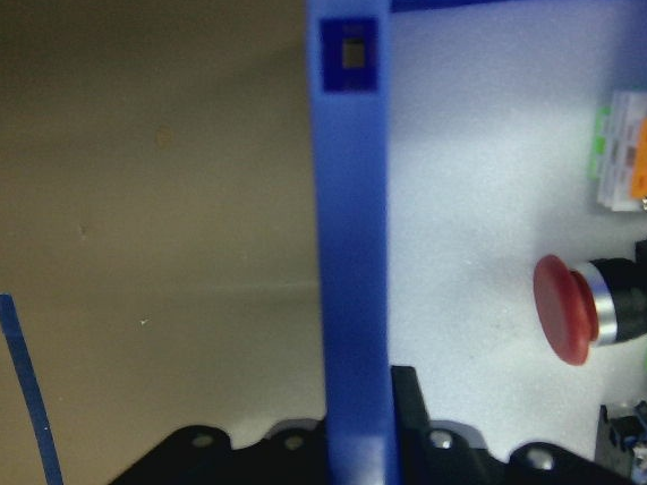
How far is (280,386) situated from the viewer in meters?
0.30

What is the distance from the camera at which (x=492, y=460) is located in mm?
108

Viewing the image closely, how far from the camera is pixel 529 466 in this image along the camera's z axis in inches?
4.05

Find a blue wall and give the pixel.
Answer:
(352, 243)

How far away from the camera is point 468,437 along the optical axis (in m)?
0.11

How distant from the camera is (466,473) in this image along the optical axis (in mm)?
102
